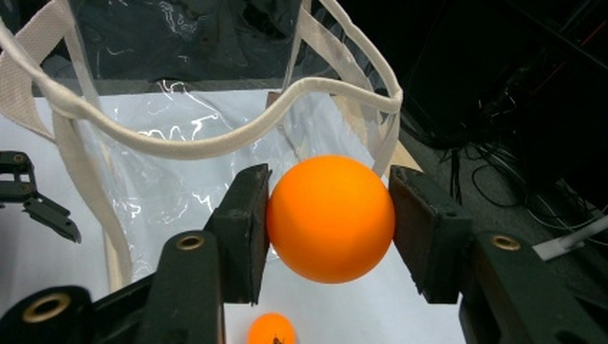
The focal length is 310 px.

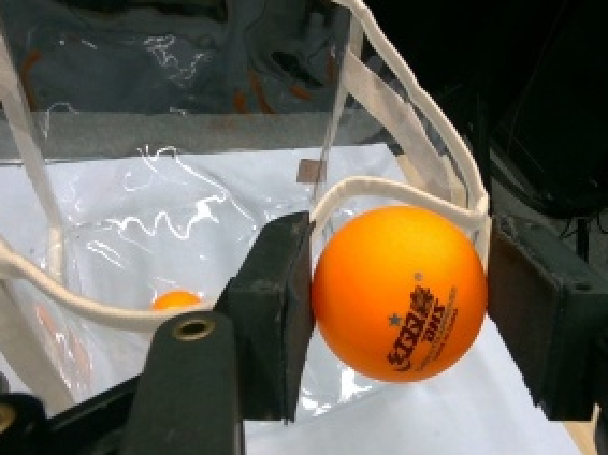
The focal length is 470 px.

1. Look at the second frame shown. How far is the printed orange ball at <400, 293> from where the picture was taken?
2.9 in.
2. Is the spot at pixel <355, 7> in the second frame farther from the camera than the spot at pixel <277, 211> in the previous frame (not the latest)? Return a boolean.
True
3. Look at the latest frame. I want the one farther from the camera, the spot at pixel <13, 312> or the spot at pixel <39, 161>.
The spot at pixel <39, 161>.
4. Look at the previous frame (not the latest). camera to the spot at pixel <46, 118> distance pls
14.4 in.
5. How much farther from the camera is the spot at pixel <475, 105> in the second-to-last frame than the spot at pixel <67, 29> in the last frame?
46.8 in.
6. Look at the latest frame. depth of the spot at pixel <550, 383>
2.7 in.
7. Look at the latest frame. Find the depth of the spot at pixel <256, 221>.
17.1 in.
